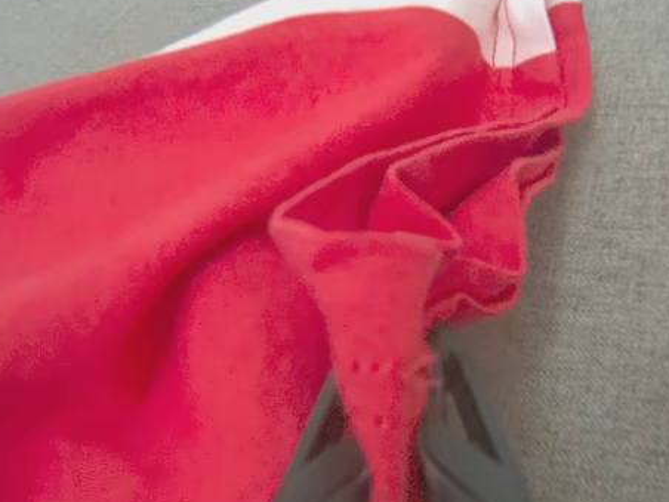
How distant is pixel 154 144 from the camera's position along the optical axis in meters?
0.170

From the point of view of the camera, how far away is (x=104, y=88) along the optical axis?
0.173m

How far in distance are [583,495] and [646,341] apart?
0.031 metres

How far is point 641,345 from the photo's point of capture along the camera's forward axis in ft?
0.408

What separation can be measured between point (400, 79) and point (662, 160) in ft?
0.188

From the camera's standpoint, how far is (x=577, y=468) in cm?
11.5

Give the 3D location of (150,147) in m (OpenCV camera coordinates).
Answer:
(-0.040, -0.022, 0.170)

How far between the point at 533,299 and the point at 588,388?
2.3cm

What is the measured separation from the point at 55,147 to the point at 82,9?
0.560 feet

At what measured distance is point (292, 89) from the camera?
0.163 metres

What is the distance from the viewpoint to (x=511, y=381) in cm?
13.1

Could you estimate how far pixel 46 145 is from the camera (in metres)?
0.175

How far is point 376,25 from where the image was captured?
0.534 feet

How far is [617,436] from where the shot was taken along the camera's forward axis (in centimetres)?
11.6

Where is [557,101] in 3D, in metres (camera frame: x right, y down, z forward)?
(0.051, -0.034, 0.166)

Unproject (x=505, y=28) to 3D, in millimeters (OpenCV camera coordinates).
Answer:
(41, -53, 179)
